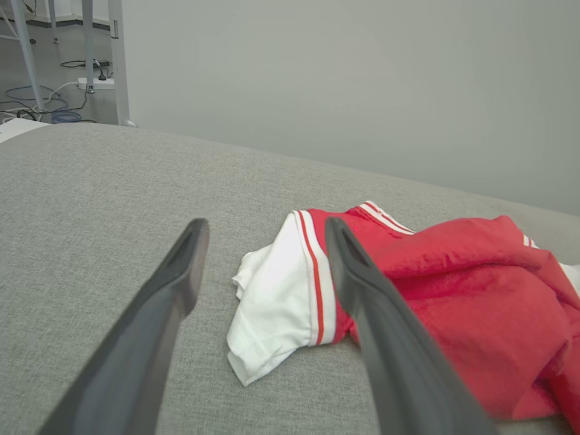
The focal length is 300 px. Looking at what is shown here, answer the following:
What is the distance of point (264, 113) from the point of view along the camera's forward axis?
2.087 feet

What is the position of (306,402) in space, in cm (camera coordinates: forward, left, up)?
(18.3, -0.9, -11.2)

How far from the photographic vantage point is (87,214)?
0.246m

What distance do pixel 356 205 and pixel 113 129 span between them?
355 mm

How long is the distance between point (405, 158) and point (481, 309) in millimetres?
524

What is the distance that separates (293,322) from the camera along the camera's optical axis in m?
0.200

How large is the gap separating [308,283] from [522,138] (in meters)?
0.665

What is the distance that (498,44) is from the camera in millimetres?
539

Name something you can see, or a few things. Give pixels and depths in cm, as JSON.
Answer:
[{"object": "power strip", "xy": [96, 83], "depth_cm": 137.5}]

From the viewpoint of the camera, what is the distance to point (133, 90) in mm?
616

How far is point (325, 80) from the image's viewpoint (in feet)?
1.935

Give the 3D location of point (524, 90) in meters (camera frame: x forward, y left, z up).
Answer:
(0.586, -0.443, 0.241)

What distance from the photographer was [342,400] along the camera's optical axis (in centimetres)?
18.9

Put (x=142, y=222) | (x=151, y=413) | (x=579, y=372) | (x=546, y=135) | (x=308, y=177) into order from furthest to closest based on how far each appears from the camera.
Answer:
(x=546, y=135)
(x=308, y=177)
(x=142, y=222)
(x=579, y=372)
(x=151, y=413)

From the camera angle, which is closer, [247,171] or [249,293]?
[249,293]

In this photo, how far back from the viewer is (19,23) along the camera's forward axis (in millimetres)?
888

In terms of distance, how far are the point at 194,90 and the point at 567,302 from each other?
65.5 cm

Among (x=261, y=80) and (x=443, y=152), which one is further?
(x=443, y=152)
